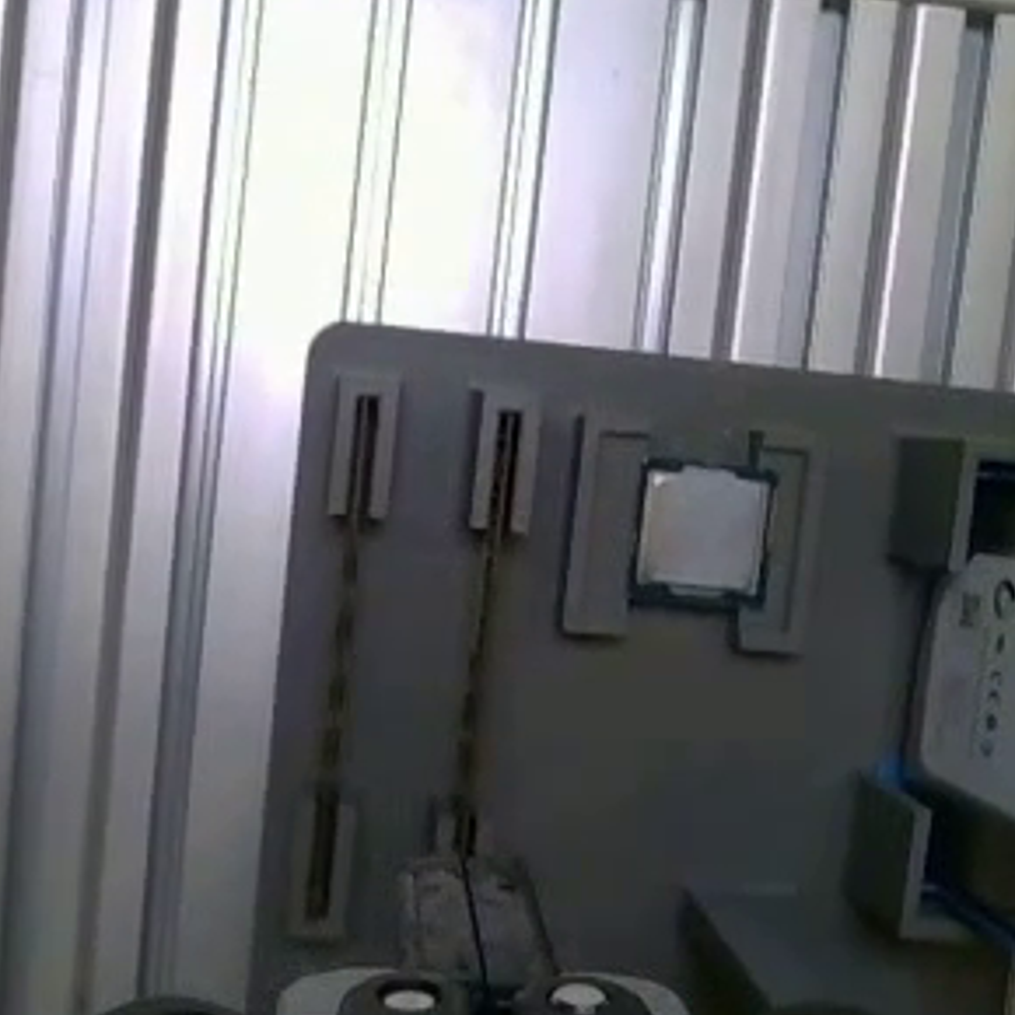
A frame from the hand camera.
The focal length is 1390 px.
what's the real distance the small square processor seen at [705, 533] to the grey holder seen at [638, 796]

Around 0.074 m, point to point.

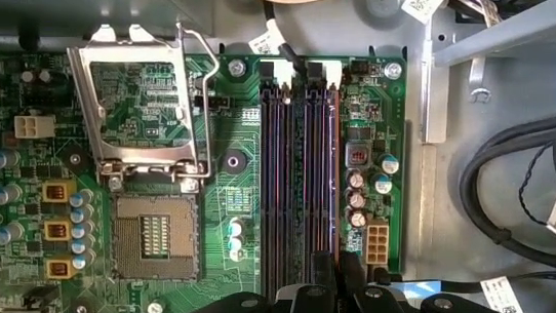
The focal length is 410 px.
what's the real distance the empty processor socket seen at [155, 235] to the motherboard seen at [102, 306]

Around 0.046 m, point to point.

